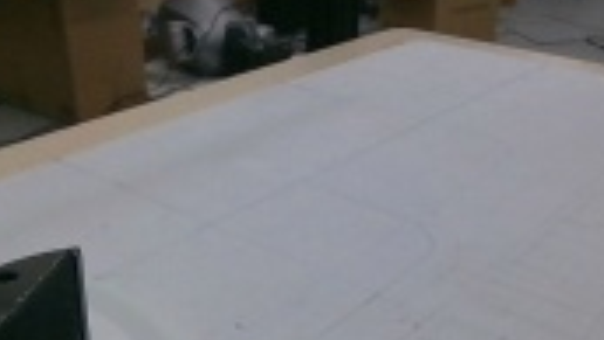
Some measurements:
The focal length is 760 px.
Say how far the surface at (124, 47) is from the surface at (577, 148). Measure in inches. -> Approximately 84.2 in
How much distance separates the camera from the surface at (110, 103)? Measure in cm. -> Approximately 246.5 cm
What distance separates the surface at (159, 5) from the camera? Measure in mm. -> Approximately 2824 mm
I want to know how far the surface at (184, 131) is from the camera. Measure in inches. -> Approximately 19.7 in
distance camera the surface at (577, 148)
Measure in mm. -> Approximately 484 mm
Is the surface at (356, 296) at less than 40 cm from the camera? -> Yes
